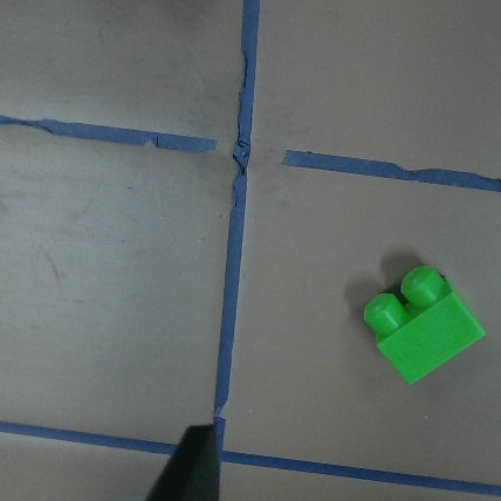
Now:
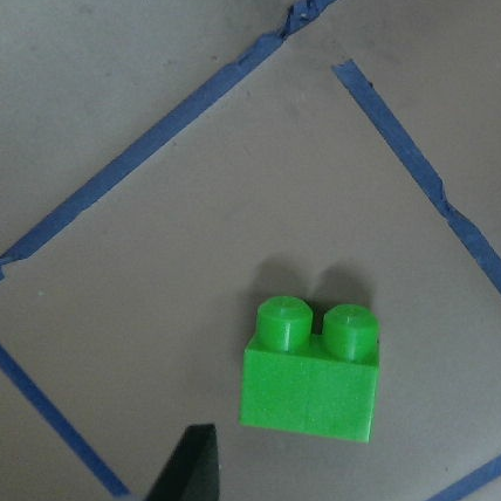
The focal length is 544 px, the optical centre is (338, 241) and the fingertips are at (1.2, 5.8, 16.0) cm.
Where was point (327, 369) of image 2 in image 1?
[427, 317]
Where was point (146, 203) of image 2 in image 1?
[258, 317]
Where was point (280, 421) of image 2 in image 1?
[429, 365]
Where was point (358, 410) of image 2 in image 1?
[463, 322]
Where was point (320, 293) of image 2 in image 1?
[389, 280]
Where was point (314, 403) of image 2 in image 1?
[437, 340]
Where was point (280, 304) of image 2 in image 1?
[373, 306]
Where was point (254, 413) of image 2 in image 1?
[411, 373]
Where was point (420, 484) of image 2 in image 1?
out of view
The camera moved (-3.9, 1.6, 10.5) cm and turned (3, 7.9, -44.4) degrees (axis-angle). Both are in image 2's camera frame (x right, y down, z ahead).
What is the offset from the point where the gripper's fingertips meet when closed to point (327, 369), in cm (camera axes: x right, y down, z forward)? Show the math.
Same point in image 1: (427, 317)
Lens distortion: small
With the camera's turn undone = (427, 317) rotated by (-3, -7.9, 44.4) degrees = (270, 356)
Parallax in x = 270 − 327 = -57 px
Pixels from centre = 270 − 338 = -68 px
Depth = (focal length × move right − pixels from centre × move ahead) / parallax = (544 × (-3.9) − (-68) × 10.5) / (-57) = (-2121.6 − (-714)) / (-57) = -1407.6 / (-57) = 24.7 cm
Right of the camera = (x − centre x) × depth / focal length = (327 − 338) × 24.7 / 544 = -0.5 cm
Down from the camera = (y − centre y) × depth / focal length = (369 − 241) × 24.7 / 544 = 5.8 cm
From the fingertips = (right, down, depth) − fingertips = (-0.5, 5.8, 24.7) − (1.2, 5.8, 16.0) = (-1.7, 0.0, 8.7) cm
Between the fingers? no
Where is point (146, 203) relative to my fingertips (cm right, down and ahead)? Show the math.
Same point in image 1: (258, 317)
Lens distortion: small
With the camera's turn undone = (258, 317) rotated by (-3, -7.9, 44.4) degrees = (143, 237)
Parallax in y = 237 − 203 = 34 px
Pixels from centre = 237 − 241 = -4 px
Depth = (focal length × move down − pixels from centre × move ahead) / parallax = (544 × 1.6 − (-4) × 10.5) / 34 = (870.4 − (-42)) / 34 = 912.4 / 34 = 26.8 cm
Right of the camera = (x − centre x) × depth / focal length = (146 − 338) × 26.8 / 544 = -9.5 cm
Down from the camera = (y − centre y) × depth / focal length = (203 − 241) × 26.8 / 544 = -1.9 cm
From the fingertips = (right, down, depth) − fingertips = (-9.5, -1.9, 26.8) − (1.2, 5.8, 16.0) = (-10.7, -7.7, 10.8) cm
Between the fingers? no
